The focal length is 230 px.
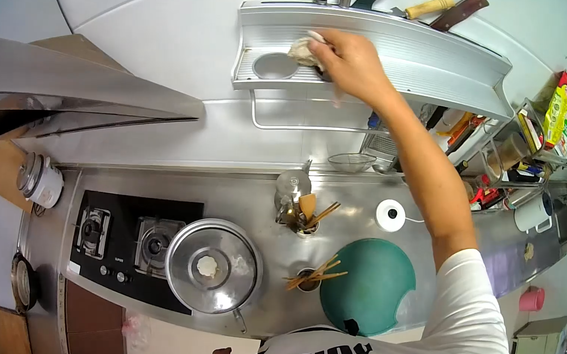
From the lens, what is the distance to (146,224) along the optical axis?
759 millimetres

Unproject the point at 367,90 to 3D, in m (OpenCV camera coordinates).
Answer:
(0.101, -0.104, 0.250)

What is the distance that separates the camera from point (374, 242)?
0.749 meters

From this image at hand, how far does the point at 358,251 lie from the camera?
2.422ft

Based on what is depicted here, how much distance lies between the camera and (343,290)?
2.176 ft

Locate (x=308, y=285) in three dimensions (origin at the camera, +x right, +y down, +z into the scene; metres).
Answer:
(0.082, 0.372, 0.719)

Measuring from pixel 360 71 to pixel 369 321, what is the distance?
71.4cm

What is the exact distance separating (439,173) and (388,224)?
0.579 m

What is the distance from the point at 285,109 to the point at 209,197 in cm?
47.0

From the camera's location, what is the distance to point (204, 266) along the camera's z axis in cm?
52.1

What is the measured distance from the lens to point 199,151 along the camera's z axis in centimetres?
68.7

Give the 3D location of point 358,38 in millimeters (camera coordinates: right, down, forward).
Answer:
(95, -177, 243)

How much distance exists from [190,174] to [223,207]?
0.172m

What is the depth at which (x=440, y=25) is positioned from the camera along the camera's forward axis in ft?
0.882

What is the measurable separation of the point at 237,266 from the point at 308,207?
0.260 m

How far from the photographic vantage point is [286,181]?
2.162ft

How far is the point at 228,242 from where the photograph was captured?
63.6 cm
